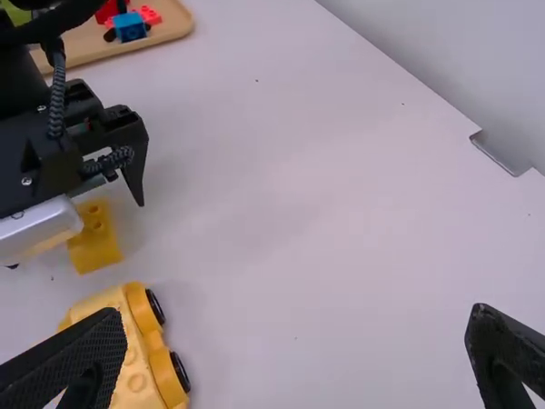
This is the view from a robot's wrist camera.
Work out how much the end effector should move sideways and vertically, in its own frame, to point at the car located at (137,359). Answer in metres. Left: 0.091 metres, then down: 0.103 metres
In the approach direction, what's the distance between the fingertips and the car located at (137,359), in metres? About 0.072 metres
